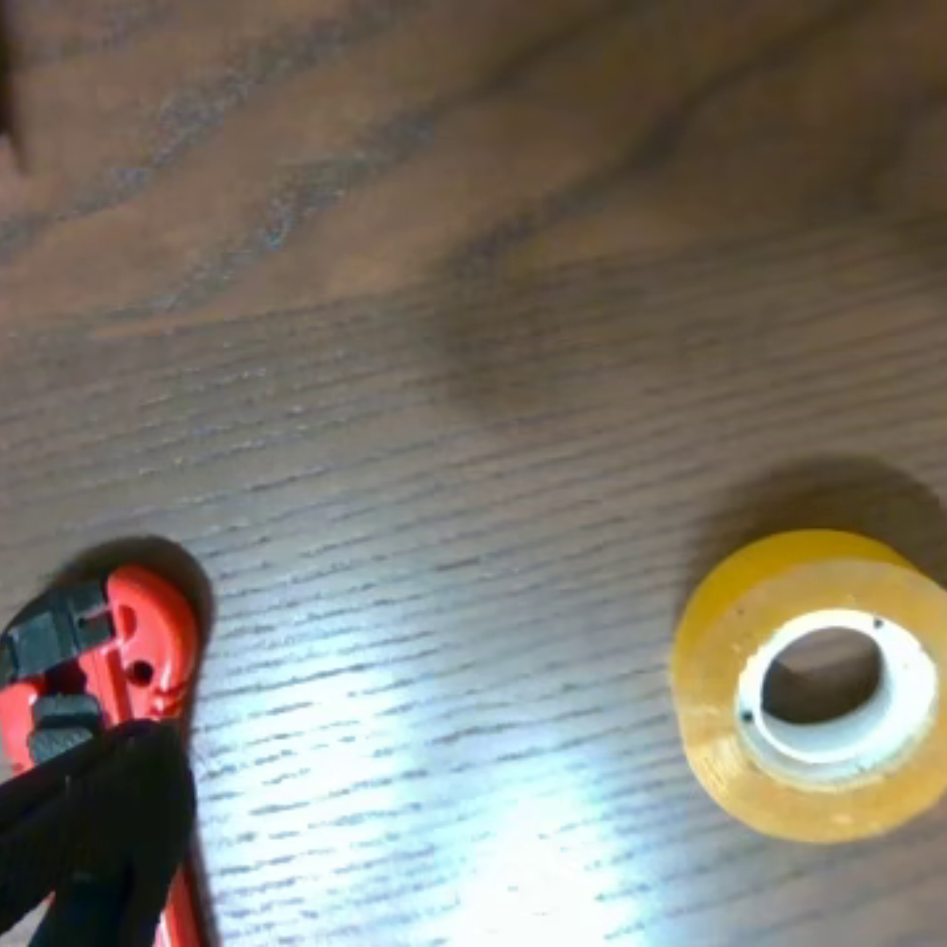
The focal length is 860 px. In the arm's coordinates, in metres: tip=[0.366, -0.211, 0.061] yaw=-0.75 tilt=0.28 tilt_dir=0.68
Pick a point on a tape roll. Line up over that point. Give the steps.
Tape roll: at (827, 779)
Where the gripper would land: (581, 594)
Error right in the picture ≈ 0.045 m
Error up in the picture ≈ -0.032 m
Picture right, in the arm's axes = (cos(yaw), sin(yaw)) = (cos(-0.75), sin(-0.75)) = (0.732, -0.682)
Picture up, in the arm's axes = (-sin(yaw), cos(yaw)) = (0.682, 0.732)
Move = error right · picture right + error up · picture up = 0.045 · (0.732, -0.682) + (-0.032) · (0.682, 0.732) = (0.011, -0.054) m
New position = tip + move = (0.366, -0.211) + (0.011, -0.054) = (0.377, -0.265) m
Distance to move = √(0.011² + (-0.054)²) = 0.055 m
Lined up before the move (within 0.02 m)? 0.055 ≥ 0.02, so no
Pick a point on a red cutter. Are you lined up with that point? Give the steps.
Red cutter: at (96, 653)
Where the gripper would land: (581, 594)
Error right in the picture ≈ -0.090 m
Error up in the picture ≈ -0.009 m
Picture right, in the arm's axes = (cos(yaw), sin(yaw)) = (cos(-0.75), sin(-0.75)) = (0.732, -0.682)
Picture up, in the arm's axes = (-sin(yaw), cos(yaw)) = (0.682, 0.732)
Move = error right · picture right + error up · picture up = -0.090 · (0.732, -0.682) + (-0.009) · (0.682, 0.732) = (-0.072, 0.055) m
New position = tip + move = (0.366, -0.211) + (-0.072, 0.055) = (0.294, -0.156) m
Distance to move = √((-0.072)² + 0.055²) = 0.091 m
Lined up (within 0.02 m)? 0.091 ≥ 0.02, so no
